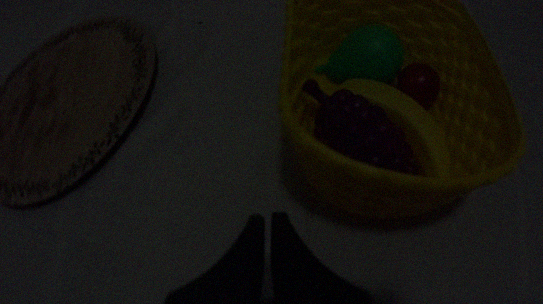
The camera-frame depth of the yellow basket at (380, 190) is 17.4 cm.
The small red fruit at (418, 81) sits 28.1 cm from the camera.
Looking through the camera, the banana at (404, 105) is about 27.1 cm away.
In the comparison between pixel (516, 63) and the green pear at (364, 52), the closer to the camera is the green pear at (364, 52).
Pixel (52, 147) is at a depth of 28.8 cm.
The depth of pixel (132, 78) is 32.1 cm.
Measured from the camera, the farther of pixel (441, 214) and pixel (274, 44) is pixel (274, 44).
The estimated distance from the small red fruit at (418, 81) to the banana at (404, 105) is 3.5 cm.
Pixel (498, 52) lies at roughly 35.9 cm from the camera.
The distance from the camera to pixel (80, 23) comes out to 39.7 cm.
